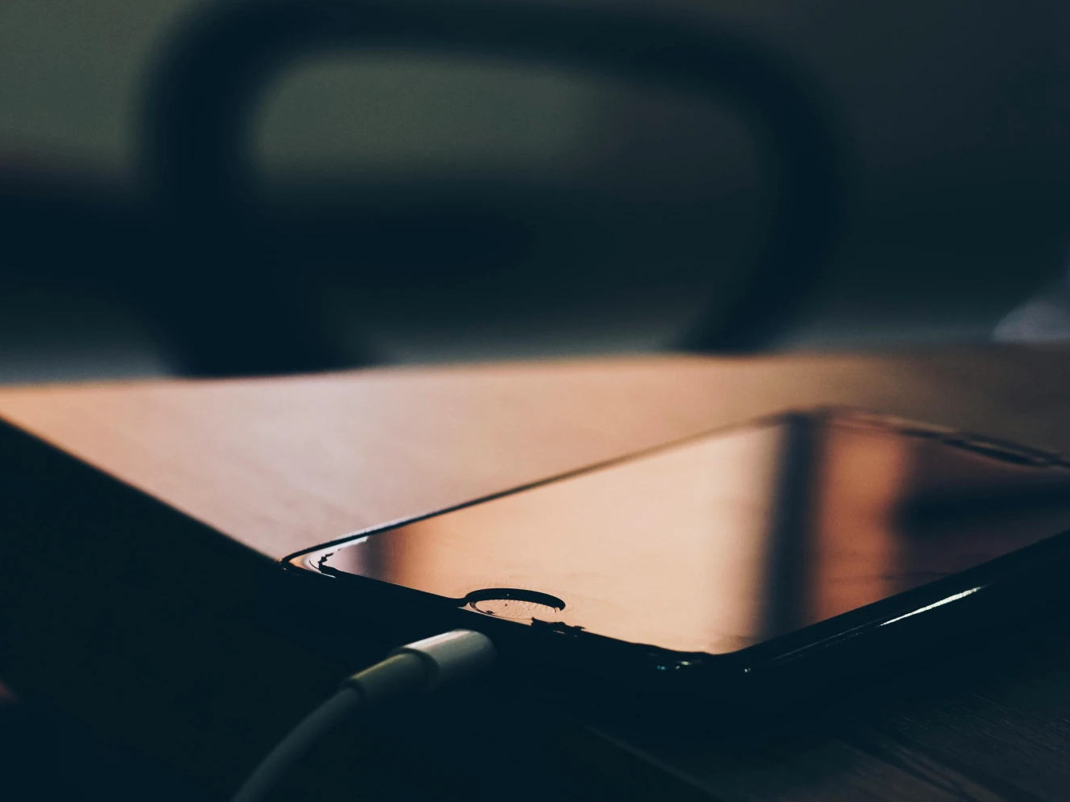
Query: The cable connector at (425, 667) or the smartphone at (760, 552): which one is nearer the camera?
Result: the cable connector
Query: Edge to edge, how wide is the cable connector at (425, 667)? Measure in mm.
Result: roughly 6 mm
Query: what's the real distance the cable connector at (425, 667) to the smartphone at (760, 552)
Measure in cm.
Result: roughly 6.2 cm
